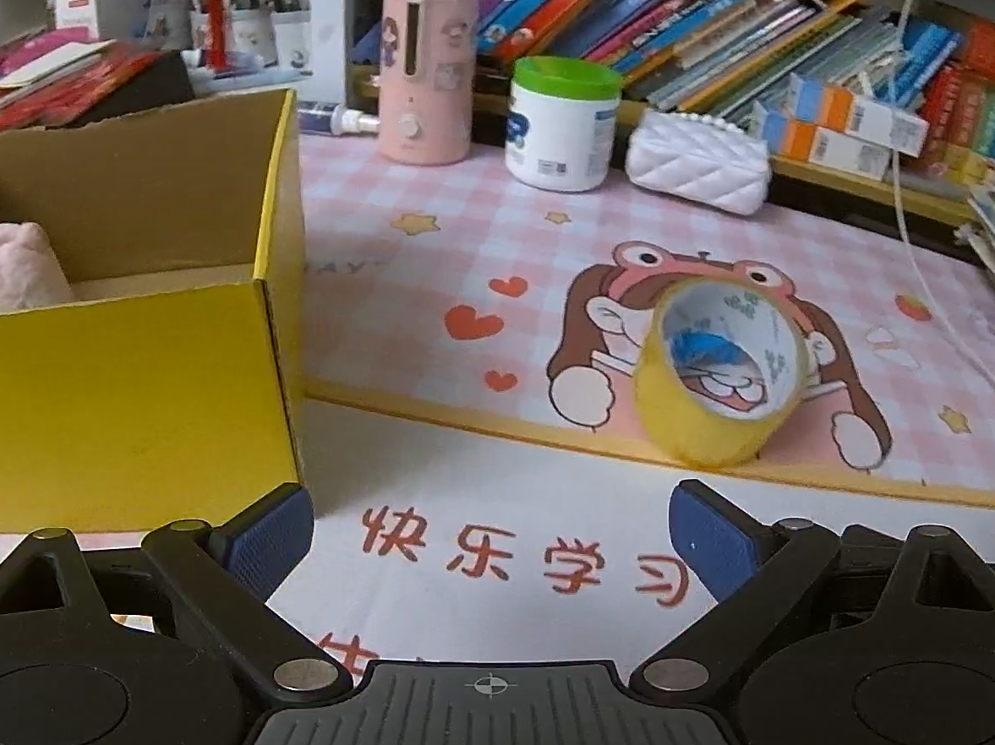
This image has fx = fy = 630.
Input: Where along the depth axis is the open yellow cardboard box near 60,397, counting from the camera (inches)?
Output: Approximately 6.9 in.
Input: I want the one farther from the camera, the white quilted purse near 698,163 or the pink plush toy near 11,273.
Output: The white quilted purse.
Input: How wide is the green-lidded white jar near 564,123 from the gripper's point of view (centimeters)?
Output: Approximately 9.1 cm.
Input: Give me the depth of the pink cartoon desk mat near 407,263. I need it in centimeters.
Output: Approximately 41.3 cm.
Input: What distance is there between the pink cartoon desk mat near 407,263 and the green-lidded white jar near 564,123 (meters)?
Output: Approximately 0.177 m.
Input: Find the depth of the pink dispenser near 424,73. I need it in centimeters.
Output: Approximately 48.9 cm.
